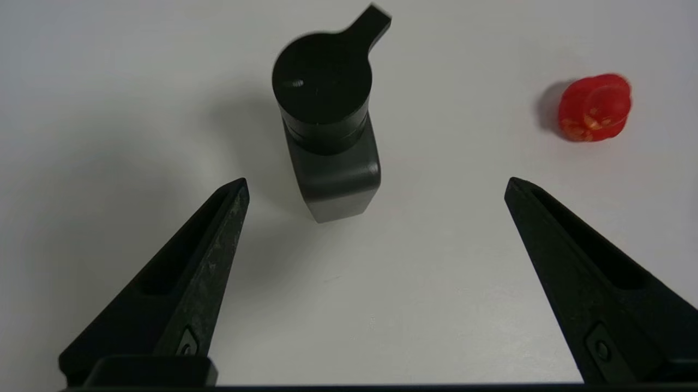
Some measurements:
> How far away does the bottle seen at (335,172) sit from the point where this was shot in mm? Leave out the unit.
142
> Which sits further from the lens, pixel (555,218) or pixel (400,152)?
pixel (400,152)
> Ranking pixel (678,349) and pixel (164,32) by distance from the camera, which comes out farther?
pixel (164,32)
> Quick one: depth of pixel (431,229) in mm? Leave out the unit.
248
> is pixel (456,372) closer than 180 millimetres to the camera
No.
> distance the bottle seen at (335,172) and pixel (164,32)
(Unit: mm) Leave out the unit.
211
